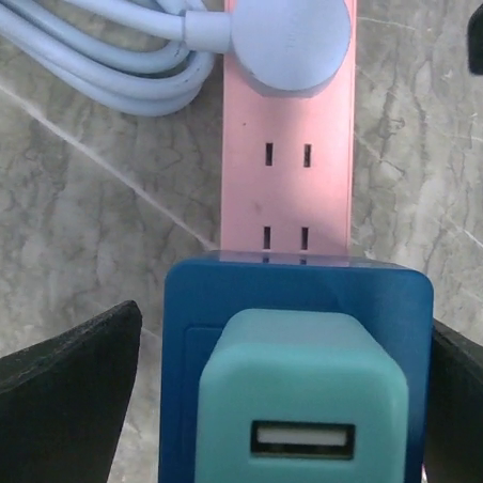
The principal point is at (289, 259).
Question: What are the coordinates, in centimetres, of the blue cube socket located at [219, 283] in a camera-centered frame with axes x right, y down, z forward?
Answer: (-1.5, 0.5, 9.8)

Question: How would the fingertips need to move, in centimetres along the camera axes x right, y down, z forward, to reach the teal plug? Give x, y, z.
Answer: (0.8, 0.7, -7.9)

